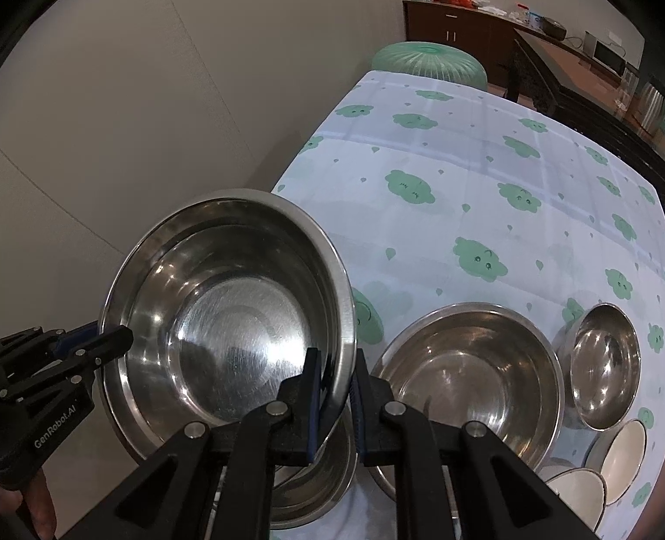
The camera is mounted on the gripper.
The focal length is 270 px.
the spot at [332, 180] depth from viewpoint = 0.34 m
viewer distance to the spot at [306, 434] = 0.07 m
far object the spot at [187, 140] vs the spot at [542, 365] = the spot at [187, 140]
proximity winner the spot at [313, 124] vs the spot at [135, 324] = the spot at [135, 324]
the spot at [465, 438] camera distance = 0.06 m
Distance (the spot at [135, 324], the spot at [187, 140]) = 0.45 m
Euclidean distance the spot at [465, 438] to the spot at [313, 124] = 1.01 m
